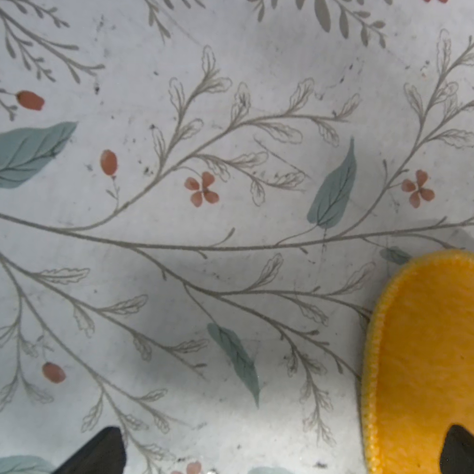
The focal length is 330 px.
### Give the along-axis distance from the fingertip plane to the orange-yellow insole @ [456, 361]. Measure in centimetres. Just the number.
3.9

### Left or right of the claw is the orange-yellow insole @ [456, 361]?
right

